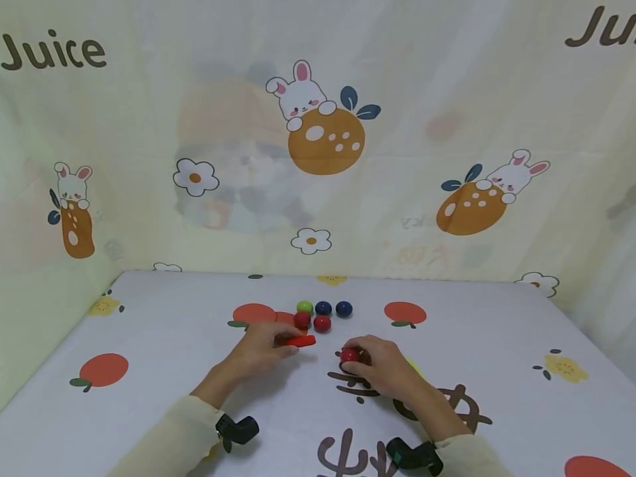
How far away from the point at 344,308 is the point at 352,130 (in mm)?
387

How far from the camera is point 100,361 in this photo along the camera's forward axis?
541mm

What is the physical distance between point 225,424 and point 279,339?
0.172 meters

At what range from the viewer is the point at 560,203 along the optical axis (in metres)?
0.715

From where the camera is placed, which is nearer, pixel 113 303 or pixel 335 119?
pixel 335 119

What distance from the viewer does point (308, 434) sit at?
46.9 cm

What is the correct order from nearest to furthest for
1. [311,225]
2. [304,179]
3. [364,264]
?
[304,179] < [311,225] < [364,264]

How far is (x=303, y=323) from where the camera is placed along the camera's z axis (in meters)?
0.654

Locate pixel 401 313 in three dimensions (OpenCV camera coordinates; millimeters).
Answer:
(171, 173, 708)

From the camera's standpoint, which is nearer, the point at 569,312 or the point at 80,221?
the point at 80,221

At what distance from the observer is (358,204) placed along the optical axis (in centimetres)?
67.6

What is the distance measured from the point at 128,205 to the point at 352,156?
48.2 centimetres

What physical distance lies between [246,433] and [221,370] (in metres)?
0.095

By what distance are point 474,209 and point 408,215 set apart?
131 millimetres

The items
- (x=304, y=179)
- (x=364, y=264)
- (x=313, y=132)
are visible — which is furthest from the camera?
(x=364, y=264)

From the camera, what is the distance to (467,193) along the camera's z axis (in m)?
0.687

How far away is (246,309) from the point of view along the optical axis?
0.683 m

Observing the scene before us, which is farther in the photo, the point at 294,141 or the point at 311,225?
the point at 311,225

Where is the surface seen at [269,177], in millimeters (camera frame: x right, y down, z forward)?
(-94, -132, 625)

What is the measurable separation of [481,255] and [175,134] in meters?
0.707

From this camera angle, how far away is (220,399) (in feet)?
1.411

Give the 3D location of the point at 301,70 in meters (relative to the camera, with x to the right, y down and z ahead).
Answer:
(-0.026, -0.292, 0.510)

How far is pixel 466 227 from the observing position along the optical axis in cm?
73.7
